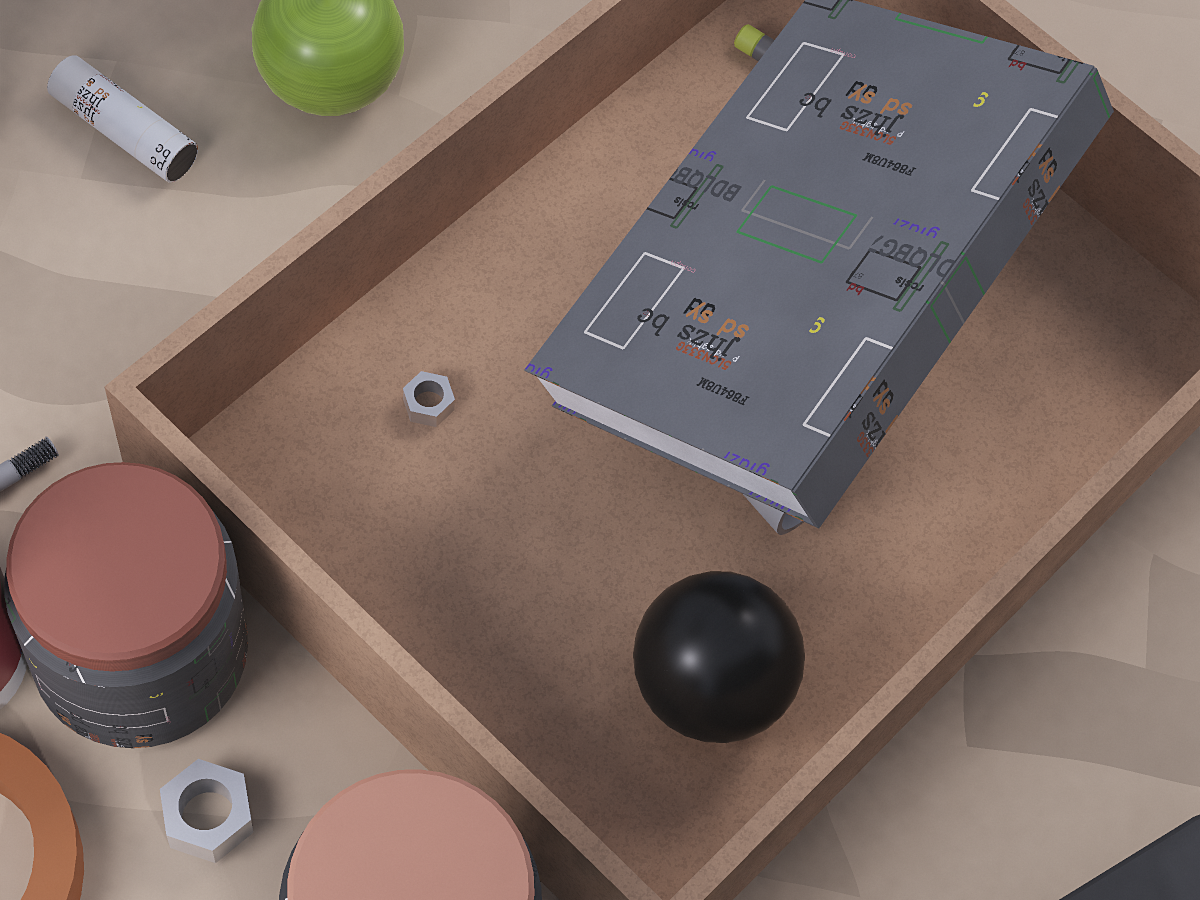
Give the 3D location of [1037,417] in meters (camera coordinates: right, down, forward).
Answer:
(0.187, -0.014, 1.027)

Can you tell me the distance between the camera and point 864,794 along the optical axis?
0.951 metres

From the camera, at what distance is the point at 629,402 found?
91.1cm

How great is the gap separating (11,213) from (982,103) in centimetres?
41.9

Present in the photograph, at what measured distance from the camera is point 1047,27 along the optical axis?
1.122 meters

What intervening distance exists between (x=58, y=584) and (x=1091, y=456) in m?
0.436

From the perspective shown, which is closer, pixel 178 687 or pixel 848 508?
pixel 178 687

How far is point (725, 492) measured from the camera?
100.1 centimetres

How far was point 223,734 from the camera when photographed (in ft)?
3.090

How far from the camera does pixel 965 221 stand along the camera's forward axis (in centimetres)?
89.1

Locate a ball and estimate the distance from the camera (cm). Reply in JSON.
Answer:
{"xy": [719, 657], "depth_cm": 90.0}

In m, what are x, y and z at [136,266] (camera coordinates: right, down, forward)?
(-0.199, -0.079, 1.030)

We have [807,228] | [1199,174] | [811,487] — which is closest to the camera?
[811,487]

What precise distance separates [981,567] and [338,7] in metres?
0.361

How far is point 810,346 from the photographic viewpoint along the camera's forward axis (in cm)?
88.9

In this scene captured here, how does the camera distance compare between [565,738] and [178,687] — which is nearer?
[178,687]

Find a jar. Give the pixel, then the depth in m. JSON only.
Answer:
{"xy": [127, 604], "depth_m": 0.862}

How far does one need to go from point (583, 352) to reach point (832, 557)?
0.143m

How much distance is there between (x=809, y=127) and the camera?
0.951 meters
